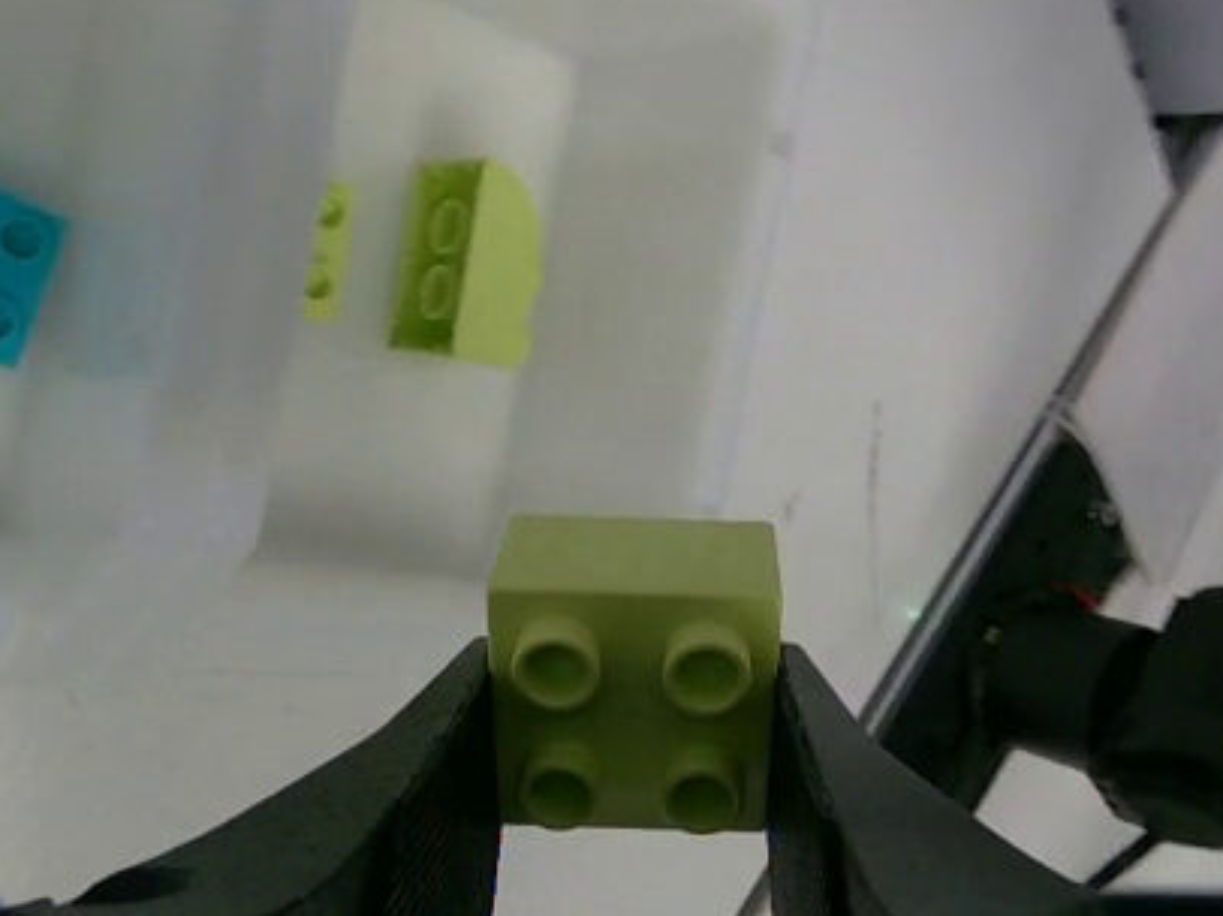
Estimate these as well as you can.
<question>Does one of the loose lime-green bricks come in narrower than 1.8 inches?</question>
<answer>Yes</answer>
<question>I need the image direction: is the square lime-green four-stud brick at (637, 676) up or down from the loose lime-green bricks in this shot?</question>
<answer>down</answer>
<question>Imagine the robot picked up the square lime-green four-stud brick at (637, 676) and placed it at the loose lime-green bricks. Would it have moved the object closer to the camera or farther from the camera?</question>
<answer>farther</answer>
